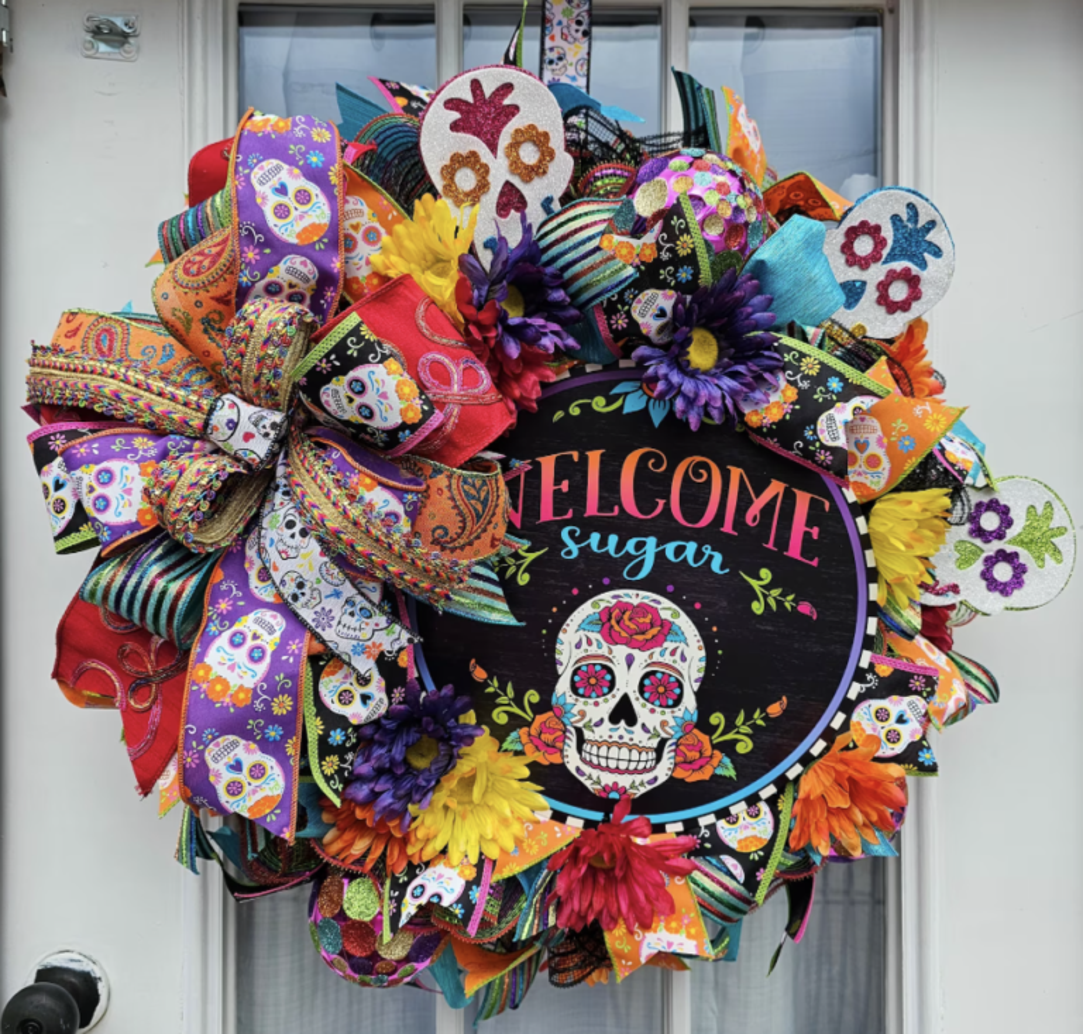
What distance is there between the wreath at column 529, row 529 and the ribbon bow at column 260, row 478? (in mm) 177 millimetres
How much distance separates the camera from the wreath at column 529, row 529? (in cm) 80.4 centimetres
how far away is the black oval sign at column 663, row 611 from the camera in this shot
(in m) 0.808 metres
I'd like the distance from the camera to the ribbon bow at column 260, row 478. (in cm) 76.9 centimetres
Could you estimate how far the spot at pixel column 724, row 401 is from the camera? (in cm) 78.2 centimetres
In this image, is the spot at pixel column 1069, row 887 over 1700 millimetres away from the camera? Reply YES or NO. NO
